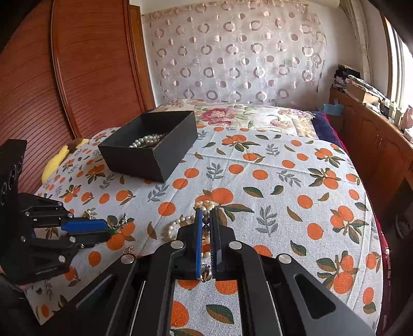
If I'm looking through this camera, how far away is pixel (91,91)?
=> 0.730 m
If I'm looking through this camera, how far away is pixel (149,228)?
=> 0.162 m
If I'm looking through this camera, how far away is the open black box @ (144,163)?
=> 0.199 m
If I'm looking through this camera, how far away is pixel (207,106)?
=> 1.285 m
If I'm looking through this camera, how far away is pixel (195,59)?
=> 1.662 m
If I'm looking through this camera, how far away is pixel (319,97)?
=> 1.464 m
